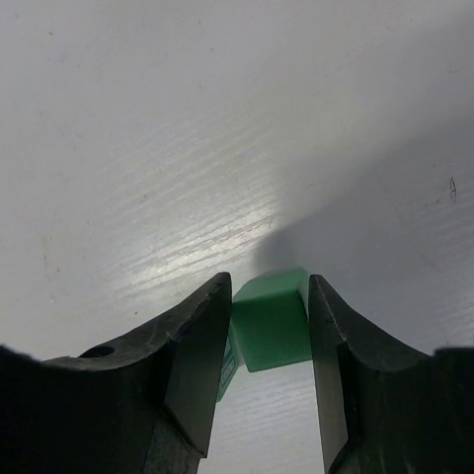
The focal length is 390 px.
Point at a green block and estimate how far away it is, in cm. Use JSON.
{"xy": [269, 320], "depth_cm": 15.2}
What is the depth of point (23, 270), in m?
0.194
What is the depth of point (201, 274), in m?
0.179
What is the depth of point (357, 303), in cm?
17.0
